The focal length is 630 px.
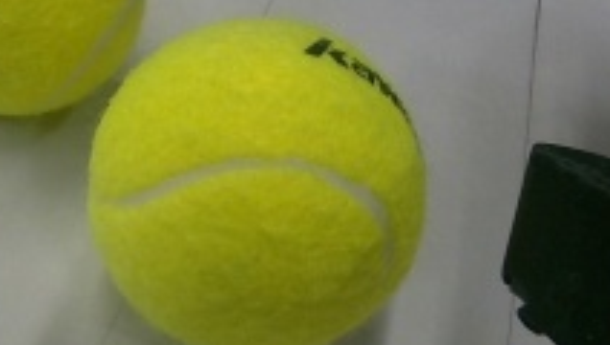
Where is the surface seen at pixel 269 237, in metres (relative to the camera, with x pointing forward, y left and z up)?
(0.098, 0.006, -0.010)

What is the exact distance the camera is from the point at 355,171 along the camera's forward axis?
0.336ft

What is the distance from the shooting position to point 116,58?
0.147 m

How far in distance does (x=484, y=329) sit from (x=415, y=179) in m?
0.070

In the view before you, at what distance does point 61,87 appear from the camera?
0.138 meters

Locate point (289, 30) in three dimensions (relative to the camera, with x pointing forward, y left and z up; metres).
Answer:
(0.113, 0.003, 0.025)

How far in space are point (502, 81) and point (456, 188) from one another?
0.055 m

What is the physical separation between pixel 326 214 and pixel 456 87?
135mm

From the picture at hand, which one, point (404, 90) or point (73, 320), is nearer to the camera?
point (73, 320)

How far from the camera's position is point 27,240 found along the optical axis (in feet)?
0.463

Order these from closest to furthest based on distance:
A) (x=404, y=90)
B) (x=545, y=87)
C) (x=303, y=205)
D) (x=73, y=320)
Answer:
(x=303, y=205) → (x=73, y=320) → (x=404, y=90) → (x=545, y=87)

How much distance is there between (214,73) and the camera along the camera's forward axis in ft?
0.338

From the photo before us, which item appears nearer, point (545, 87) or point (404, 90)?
point (404, 90)

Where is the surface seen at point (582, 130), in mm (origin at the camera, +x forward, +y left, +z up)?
(226, -90, 13)

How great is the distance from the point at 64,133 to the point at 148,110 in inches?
2.82

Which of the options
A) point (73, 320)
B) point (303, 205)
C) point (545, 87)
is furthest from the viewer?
point (545, 87)

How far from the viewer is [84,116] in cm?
16.9

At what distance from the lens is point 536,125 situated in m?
0.222

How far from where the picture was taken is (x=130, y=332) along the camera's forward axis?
136mm

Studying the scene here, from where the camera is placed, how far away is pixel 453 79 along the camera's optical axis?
0.738 feet

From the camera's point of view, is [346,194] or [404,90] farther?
[404,90]

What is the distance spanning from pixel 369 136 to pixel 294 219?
1.9cm
